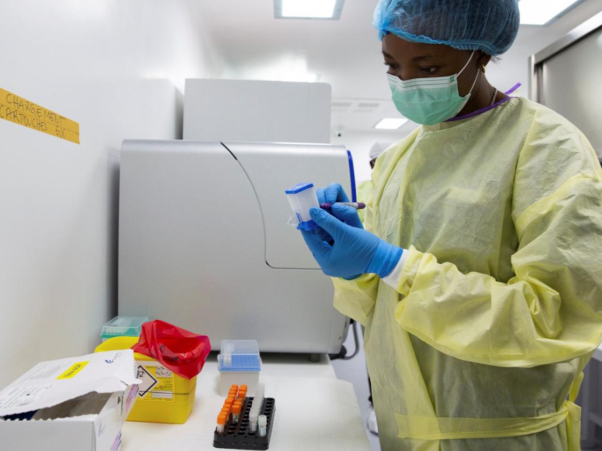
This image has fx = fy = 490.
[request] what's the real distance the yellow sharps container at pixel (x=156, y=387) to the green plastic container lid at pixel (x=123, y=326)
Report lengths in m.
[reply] The estimated distance from the green plastic container lid at pixel (x=123, y=326) to the yellow sharps container at pixel (x=156, y=387) is 0.268 meters.
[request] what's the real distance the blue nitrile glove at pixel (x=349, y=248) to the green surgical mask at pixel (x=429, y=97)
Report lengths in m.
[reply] The estimated distance from the green surgical mask at pixel (x=429, y=97) to the blue nitrile glove at pixel (x=349, y=248) is 0.334 meters.
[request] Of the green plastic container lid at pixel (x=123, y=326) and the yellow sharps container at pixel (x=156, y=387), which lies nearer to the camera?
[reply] Of the yellow sharps container at pixel (x=156, y=387) and the green plastic container lid at pixel (x=123, y=326), the one nearer the lens is the yellow sharps container.
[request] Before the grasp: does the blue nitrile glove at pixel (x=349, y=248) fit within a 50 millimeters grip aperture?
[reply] No
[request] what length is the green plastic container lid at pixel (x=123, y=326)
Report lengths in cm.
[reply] The longest measurement of the green plastic container lid at pixel (x=123, y=326) is around 11.1 centimeters.
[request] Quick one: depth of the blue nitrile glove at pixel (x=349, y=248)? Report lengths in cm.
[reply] In this image, the depth of the blue nitrile glove at pixel (x=349, y=248) is roughly 88.6 centimeters.
